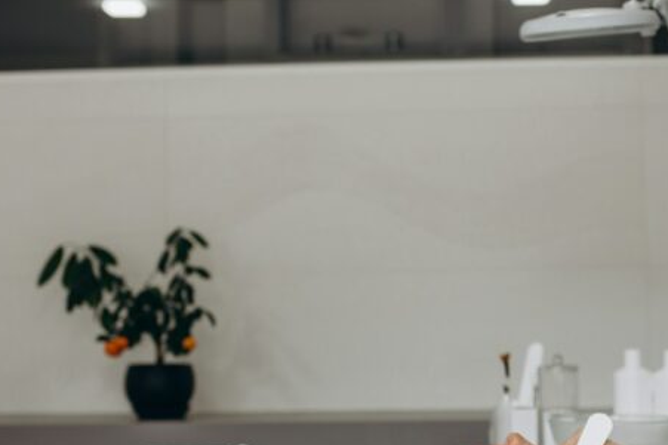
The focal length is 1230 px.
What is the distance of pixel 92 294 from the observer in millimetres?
2921

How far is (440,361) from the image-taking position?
119 inches

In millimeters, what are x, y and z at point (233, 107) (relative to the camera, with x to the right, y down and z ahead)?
(-250, -287, 3150)

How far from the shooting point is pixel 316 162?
3.11 metres

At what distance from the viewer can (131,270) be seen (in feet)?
10.4

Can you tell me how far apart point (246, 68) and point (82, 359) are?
0.84 meters

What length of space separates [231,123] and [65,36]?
1.70 feet

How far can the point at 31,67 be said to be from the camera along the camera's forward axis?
10.8ft

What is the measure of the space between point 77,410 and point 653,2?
1.89m

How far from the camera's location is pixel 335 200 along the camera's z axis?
3.10 m

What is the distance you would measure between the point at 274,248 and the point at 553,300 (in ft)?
2.32

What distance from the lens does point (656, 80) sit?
3.00 m

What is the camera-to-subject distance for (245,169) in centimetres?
314

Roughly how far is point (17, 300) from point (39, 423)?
48 cm

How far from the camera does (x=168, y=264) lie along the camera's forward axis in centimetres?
292

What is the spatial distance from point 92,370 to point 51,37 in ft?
2.85

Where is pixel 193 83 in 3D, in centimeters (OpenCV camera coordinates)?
(-35, -35, 318)

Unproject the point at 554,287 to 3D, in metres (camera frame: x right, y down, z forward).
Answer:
(0.54, 0.16, 3.00)
